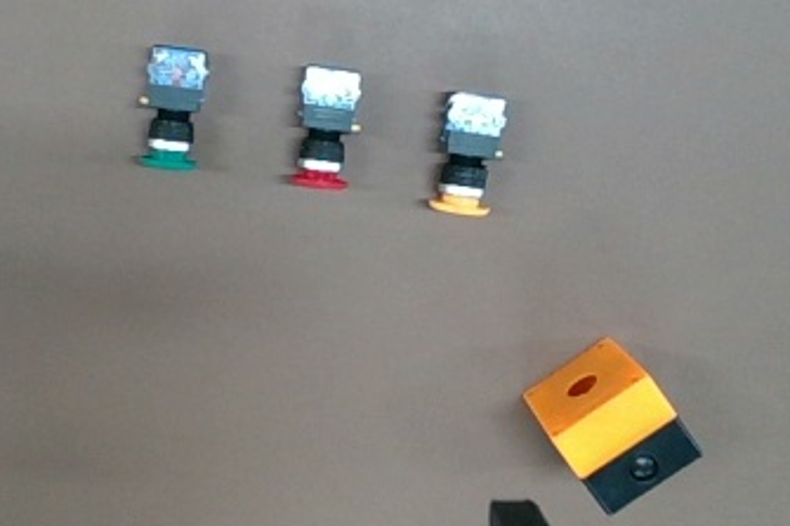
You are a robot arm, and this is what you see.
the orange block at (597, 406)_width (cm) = 7.0
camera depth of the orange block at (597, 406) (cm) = 55.8
